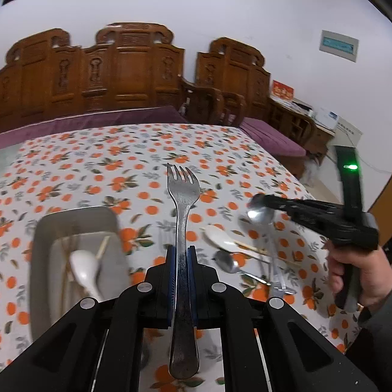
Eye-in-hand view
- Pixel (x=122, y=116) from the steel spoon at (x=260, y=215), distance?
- Approximately 95.8 centimeters.
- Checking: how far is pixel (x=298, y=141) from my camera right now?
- Approximately 120.6 centimeters.
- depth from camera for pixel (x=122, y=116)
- Approximately 92.5 centimeters.
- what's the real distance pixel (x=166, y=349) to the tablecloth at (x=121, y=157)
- Approximately 40.6 centimeters.
